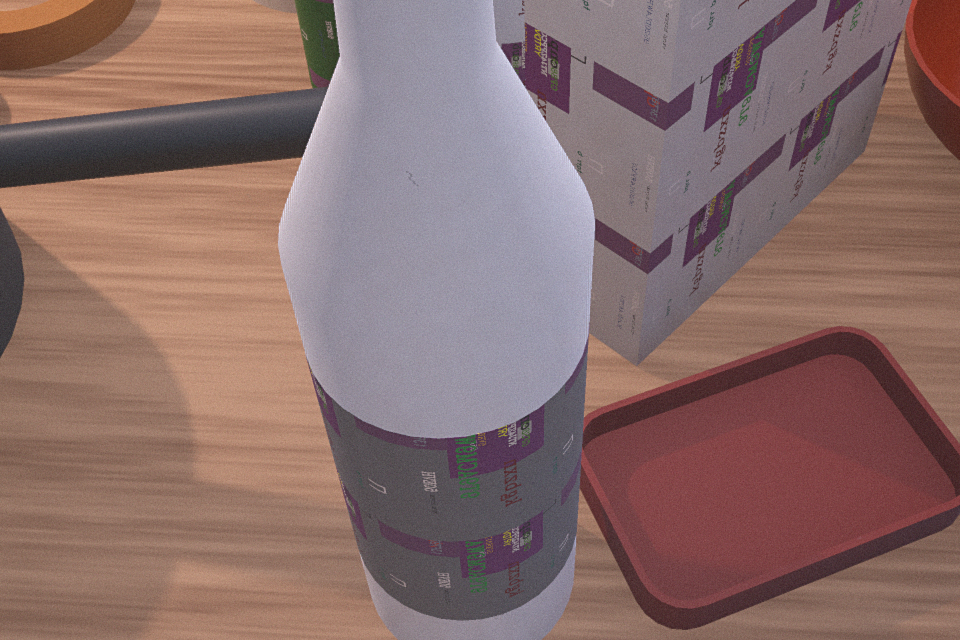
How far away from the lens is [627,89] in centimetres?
36.8

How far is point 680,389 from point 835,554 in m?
0.086

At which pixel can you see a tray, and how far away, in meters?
(766,475), 0.435 meters

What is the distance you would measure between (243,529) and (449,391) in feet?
0.655

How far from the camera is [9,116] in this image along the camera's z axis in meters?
0.583

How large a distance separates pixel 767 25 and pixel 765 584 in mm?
191

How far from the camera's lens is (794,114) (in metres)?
0.446

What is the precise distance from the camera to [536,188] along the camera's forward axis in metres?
0.244

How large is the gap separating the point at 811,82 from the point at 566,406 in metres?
0.213

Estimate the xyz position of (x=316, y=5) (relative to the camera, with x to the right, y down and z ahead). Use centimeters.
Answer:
(-7.5, -14.4, 52.2)

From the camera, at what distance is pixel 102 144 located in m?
0.382

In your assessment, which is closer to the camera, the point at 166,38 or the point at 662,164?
the point at 662,164

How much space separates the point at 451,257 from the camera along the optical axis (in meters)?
0.239

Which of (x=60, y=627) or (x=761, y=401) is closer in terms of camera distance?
(x=60, y=627)

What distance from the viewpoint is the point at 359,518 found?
13.38 inches

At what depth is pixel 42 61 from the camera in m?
0.604

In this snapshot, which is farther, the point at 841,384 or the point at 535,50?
the point at 841,384

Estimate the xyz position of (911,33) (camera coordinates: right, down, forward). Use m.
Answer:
(0.191, -0.127, 0.503)
